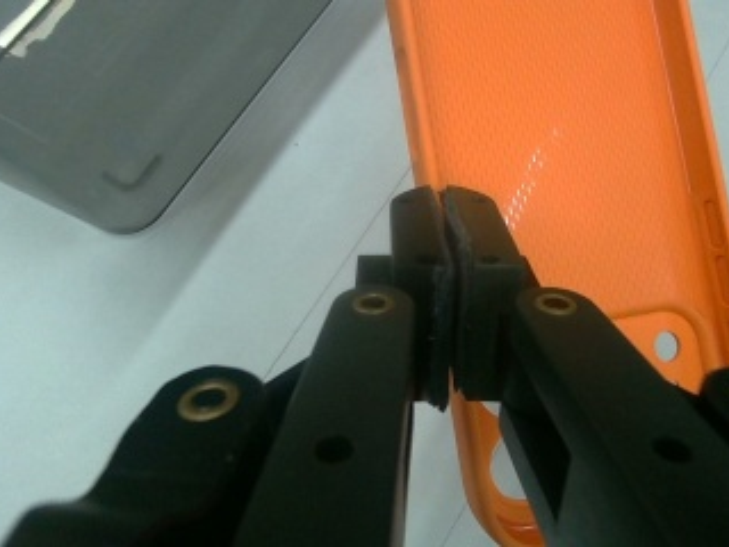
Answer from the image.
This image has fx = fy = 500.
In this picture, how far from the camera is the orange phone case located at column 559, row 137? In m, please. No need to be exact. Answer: 0.12 meters
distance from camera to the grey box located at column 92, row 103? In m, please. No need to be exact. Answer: 0.24 meters
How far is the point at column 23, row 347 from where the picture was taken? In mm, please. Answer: 218 millimeters
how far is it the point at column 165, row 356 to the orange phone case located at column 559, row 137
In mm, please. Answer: 173 millimeters
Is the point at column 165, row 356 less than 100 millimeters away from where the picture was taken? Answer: No
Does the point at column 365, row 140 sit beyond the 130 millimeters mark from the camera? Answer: Yes
